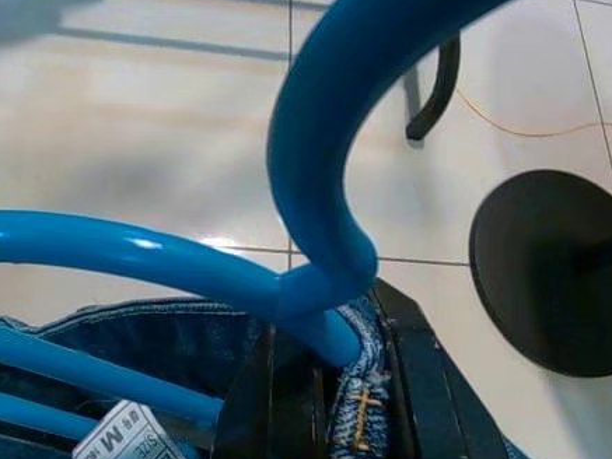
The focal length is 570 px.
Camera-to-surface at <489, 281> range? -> I'd estimate 31.1 inches.
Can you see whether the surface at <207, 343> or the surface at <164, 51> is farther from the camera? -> Farther: the surface at <164, 51>
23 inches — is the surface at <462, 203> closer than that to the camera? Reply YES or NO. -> NO
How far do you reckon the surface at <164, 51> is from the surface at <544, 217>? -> About 24.0 inches apart.
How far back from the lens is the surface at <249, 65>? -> 32.7 inches, roughly.
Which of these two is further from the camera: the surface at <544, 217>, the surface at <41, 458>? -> It would be the surface at <544, 217>.
